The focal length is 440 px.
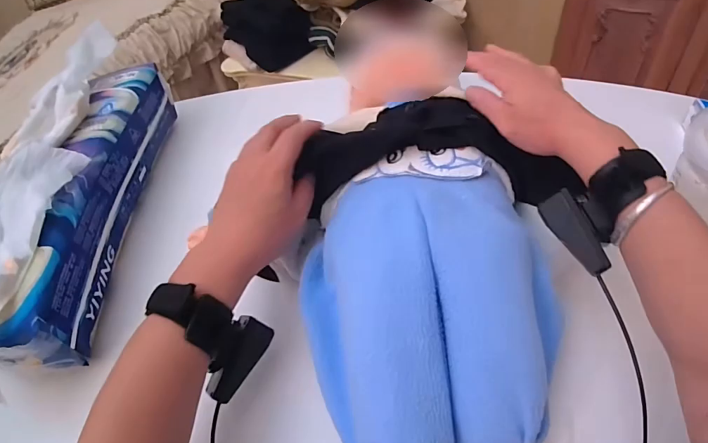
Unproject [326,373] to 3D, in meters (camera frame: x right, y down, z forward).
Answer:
(-0.022, 0.108, 0.300)

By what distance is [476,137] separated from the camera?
0.35 meters

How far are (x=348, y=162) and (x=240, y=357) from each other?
0.585 ft

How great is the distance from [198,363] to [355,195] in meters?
0.17

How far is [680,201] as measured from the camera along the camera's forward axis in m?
0.23

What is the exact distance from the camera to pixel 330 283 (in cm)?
33.3

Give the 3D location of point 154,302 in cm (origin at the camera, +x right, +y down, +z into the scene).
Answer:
(-14.0, 4.9, 27.4)

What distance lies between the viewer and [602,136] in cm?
29.0

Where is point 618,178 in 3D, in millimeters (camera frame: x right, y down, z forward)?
(178, -36, 258)

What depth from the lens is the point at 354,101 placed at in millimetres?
456

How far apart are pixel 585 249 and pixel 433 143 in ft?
0.48

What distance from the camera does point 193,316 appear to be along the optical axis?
0.882ft

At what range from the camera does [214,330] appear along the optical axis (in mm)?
286

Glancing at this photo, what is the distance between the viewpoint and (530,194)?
371 millimetres

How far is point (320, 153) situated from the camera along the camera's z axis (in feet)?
1.22

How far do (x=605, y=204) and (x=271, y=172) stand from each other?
0.802ft
